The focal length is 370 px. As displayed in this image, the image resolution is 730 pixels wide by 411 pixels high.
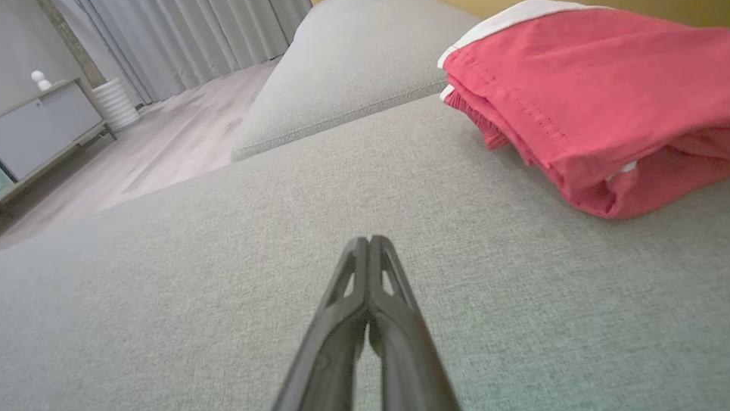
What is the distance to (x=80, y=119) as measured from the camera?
8.290 feet

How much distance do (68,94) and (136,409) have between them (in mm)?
3069

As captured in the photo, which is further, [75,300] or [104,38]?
[104,38]

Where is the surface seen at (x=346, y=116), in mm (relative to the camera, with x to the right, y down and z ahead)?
(-31, -144, 611)

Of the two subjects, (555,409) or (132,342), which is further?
(132,342)

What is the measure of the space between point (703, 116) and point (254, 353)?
0.790 ft

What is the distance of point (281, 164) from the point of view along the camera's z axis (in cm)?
38.4

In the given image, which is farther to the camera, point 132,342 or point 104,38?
point 104,38

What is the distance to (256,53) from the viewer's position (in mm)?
3549

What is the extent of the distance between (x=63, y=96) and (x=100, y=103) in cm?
35.3

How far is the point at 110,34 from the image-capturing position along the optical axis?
132.57 inches

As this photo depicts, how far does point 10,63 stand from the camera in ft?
8.017

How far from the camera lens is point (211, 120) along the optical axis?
7.626ft

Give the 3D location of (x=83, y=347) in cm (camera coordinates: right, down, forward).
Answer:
(-18.8, 9.5, 24.1)

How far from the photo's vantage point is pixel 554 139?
0.632 feet

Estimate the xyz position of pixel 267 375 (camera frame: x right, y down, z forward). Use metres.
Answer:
(-0.049, 0.085, 0.183)

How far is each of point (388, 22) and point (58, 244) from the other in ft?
2.698

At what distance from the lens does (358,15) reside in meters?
1.186

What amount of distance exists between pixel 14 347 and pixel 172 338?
0.518 feet

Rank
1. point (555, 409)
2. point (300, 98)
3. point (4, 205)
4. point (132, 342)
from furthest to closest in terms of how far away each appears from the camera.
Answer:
point (4, 205)
point (300, 98)
point (132, 342)
point (555, 409)

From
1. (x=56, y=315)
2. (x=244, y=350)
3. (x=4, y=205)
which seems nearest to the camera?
(x=244, y=350)

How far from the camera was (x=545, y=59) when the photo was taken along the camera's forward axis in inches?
9.04

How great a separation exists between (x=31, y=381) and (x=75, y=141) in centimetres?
283.9
